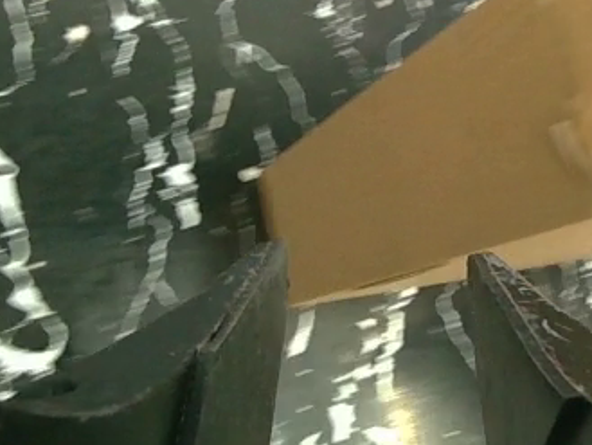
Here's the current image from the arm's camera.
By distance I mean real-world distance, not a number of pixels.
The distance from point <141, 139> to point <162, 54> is 4.0 centimeters.
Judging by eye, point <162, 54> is 30.5 centimeters from the camera.
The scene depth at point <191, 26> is 31.4 centimeters.
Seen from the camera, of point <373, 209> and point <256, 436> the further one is point <373, 209>.
